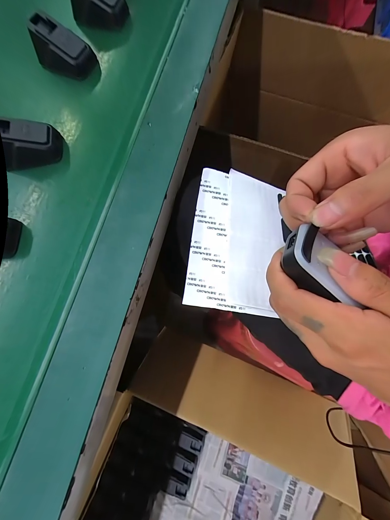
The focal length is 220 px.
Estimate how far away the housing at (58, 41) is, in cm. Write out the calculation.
Edge pixels: (28, 20), (98, 68)
Actual size: about 10.6 cm
Size in pixels = sqrt((98 - 28)^2 + (68 - 20)^2) = 85 px
Depth = focal length * actual size / size in pixels = 220 * 10.6 / 85 = 27.4 cm
